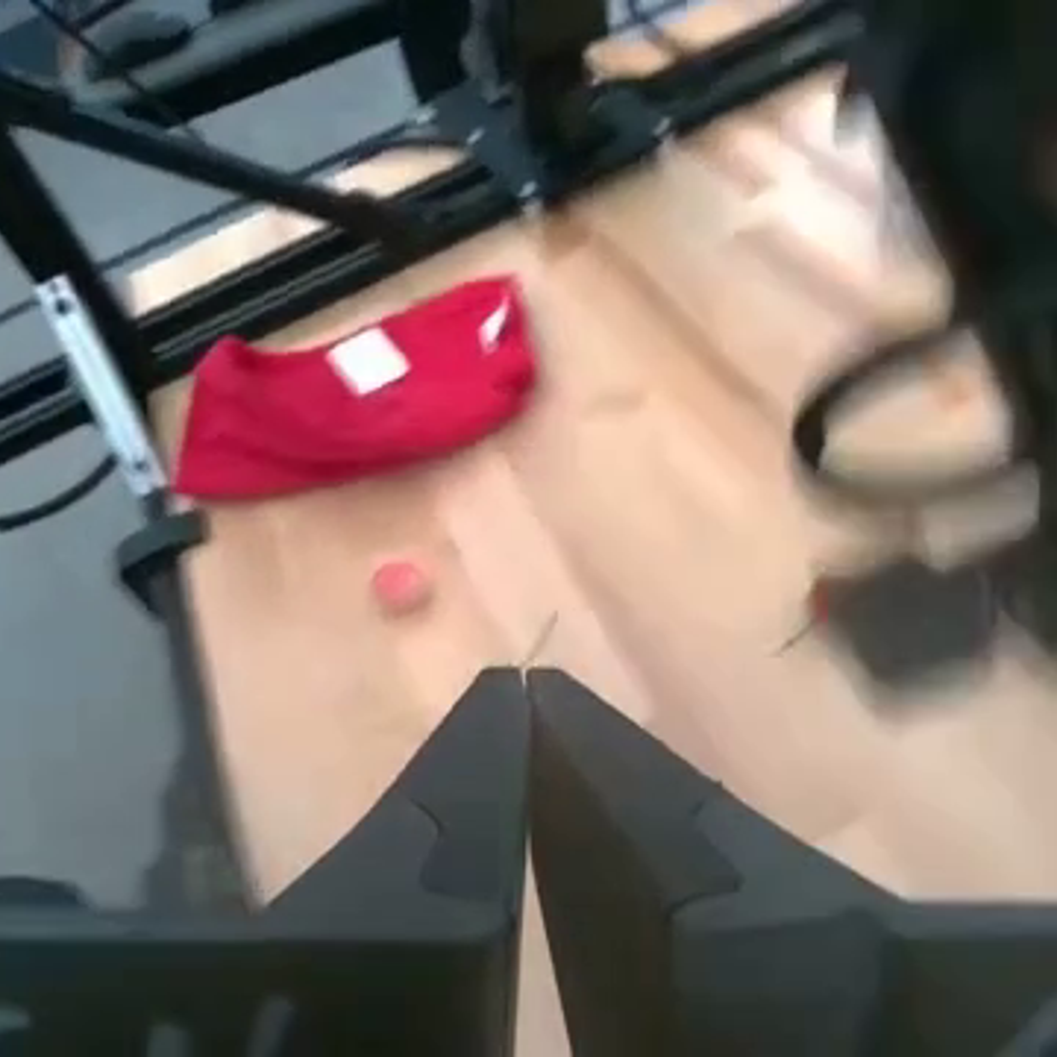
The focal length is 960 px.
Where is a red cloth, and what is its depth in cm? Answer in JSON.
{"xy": [286, 430], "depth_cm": 54.3}
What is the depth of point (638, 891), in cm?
6.6
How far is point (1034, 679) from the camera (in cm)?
37.8
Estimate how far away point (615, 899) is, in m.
0.072
